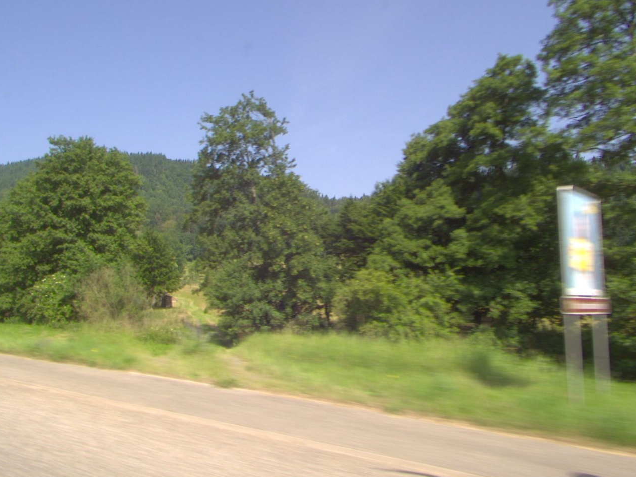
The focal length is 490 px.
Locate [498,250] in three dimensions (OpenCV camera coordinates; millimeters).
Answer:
(9222, 625, 25794)

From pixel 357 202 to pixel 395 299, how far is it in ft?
46.2

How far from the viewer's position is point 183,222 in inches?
1436

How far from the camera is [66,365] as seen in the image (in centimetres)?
800

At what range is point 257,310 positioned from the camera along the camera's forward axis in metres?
30.2

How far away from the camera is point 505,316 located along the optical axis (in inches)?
1096

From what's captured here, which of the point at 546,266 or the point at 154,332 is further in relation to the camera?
the point at 154,332

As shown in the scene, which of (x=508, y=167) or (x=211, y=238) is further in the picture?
(x=211, y=238)

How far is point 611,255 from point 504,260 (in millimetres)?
4802

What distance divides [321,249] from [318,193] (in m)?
4.20

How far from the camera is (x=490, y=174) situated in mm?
32396

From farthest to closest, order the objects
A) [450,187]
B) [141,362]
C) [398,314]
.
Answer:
[450,187] > [398,314] > [141,362]

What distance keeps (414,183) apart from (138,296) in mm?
26251

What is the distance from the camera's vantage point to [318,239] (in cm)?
3708

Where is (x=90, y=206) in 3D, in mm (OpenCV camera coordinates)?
(-23282, -3195, 49397)

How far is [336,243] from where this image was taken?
3506cm

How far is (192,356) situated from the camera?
905 cm

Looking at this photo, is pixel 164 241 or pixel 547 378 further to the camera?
pixel 164 241

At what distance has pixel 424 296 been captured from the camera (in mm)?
26465

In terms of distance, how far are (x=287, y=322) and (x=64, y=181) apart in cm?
3242

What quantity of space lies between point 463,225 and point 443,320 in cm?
774

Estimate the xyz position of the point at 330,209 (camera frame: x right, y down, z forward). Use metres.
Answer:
(1.00, -2.29, 41.52)

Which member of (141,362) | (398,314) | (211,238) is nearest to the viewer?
(141,362)
